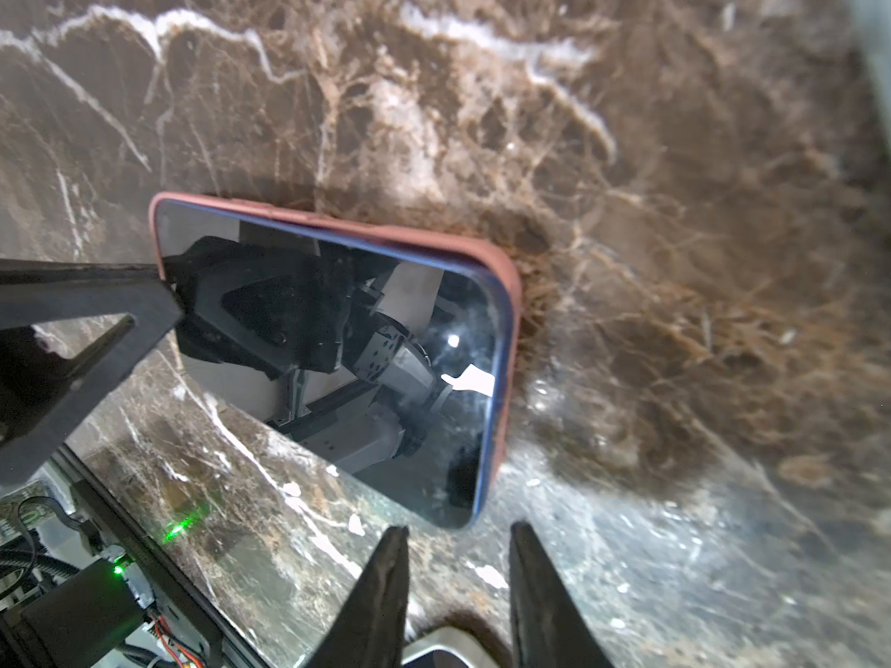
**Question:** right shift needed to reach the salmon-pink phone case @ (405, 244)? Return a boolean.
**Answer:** false

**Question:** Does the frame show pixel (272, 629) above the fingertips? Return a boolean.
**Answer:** false

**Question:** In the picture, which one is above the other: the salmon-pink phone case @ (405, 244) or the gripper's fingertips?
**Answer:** the salmon-pink phone case @ (405, 244)

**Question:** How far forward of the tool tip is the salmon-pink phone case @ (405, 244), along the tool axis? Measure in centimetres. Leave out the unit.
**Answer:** 3.5

